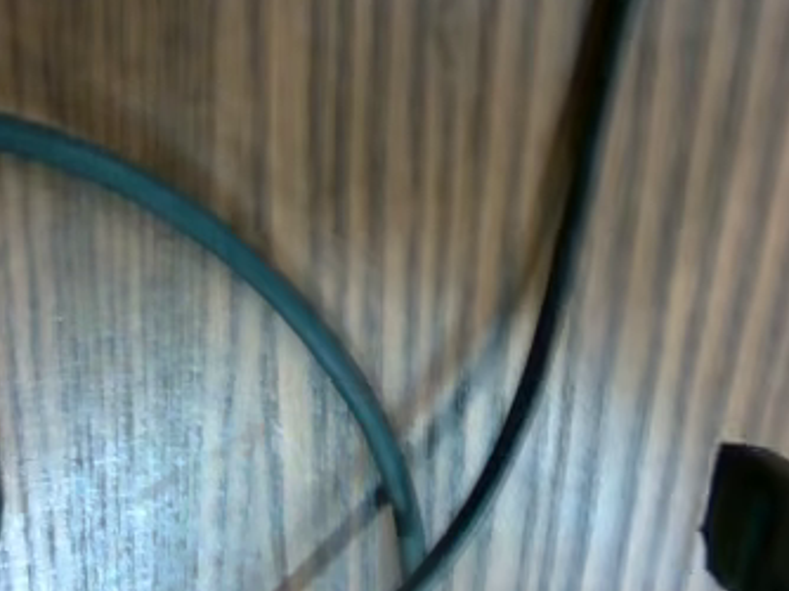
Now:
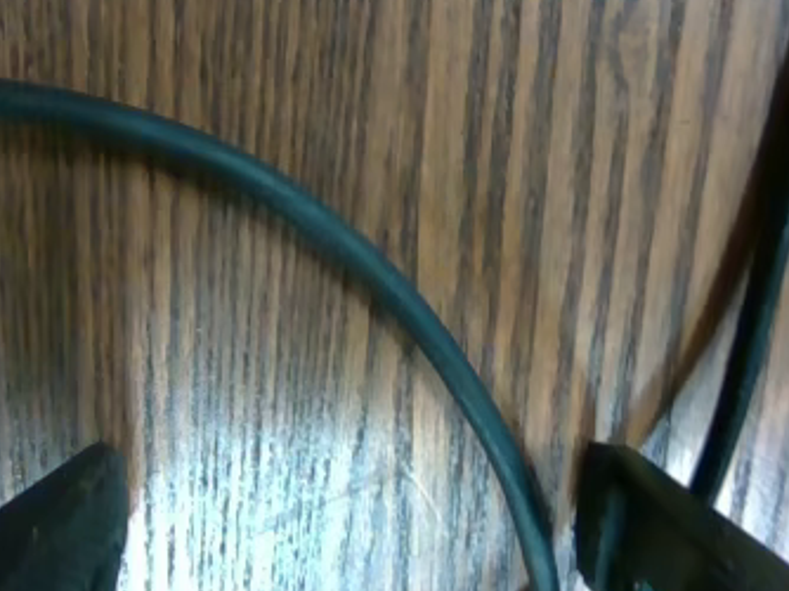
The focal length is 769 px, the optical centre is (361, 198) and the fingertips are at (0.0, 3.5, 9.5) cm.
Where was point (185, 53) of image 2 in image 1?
[24, 51]
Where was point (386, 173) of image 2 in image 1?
[235, 154]
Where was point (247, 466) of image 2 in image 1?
[121, 442]
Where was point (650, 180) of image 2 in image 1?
[478, 147]
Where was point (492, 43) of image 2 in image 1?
[329, 28]
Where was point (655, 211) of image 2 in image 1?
[483, 175]
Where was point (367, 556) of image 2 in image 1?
[244, 509]
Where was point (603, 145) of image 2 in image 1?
[434, 116]
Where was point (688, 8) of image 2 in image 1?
out of view
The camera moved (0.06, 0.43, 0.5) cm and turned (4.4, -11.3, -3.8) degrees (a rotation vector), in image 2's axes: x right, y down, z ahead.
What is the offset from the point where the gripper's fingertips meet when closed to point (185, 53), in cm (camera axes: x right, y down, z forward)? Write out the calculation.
In image 1: (24, 51)
Lens distortion: small
Corrected for the turn = (24, 51) rotated by (-4.4, 11.3, 3.8) degrees = (203, 103)
Parallax in y = 103 − 53 = 50 px
Pixels from centre = 103 − 198 = -95 px
Depth = (focal length × move down − pixels from centre × move ahead) ÷ parallax = (769 × 0.43 − (-95) × 0.5) ÷ 50 = (330.67 − (-47.5)) ÷ 50 = 378.17 ÷ 50 = 7.6 cm
Right of the camera = (x − centre x) × depth ÷ focal length = (185 − 361) × 7.6 ÷ 769 = -1.7 cm
Down from the camera = (y − centre y) × depth ÷ focal length = (53 − 198) × 7.6 ÷ 769 = -1.4 cm
From the fingertips = (right, down, depth) − fingertips = (-1.7, -1.4, 7.6) − (0.0, 3.5, 9.5) = (-1.7, -4.9, -1.9) cm
Between the fingers? no
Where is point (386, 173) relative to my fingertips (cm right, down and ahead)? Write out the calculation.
In image 1: (235, 154)
Lens distortion: small
Corrected for the turn = (235, 154) rotated by (-4.4, 11.3, 3.8) degrees = (389, 210)
Parallax in y = 210 − 173 = 37 px
Pixels from centre = 210 − 198 = 12 px
Depth = (focal length × move down − pixels from centre × move ahead) ÷ parallax = (769 × 0.43 − 12 × 0.5) ÷ 37 = (330.67 − 6) ÷ 37 = 324.67 ÷ 37 = 8.8 cm
Right of the camera = (x − centre x) × depth ÷ focal length = (386 − 361) × 8.8 ÷ 769 = 0.3 cm
Down from the camera = (y − centre y) × depth ÷ focal length = (173 − 198) × 8.8 ÷ 769 = -0.3 cm
From the fingertips = (right, down, depth) − fingertips = (0.3, -0.3, 8.8) − (0.0, 3.5, 9.5) = (0.3, -3.8, -0.7) cm
Between the fingers? no
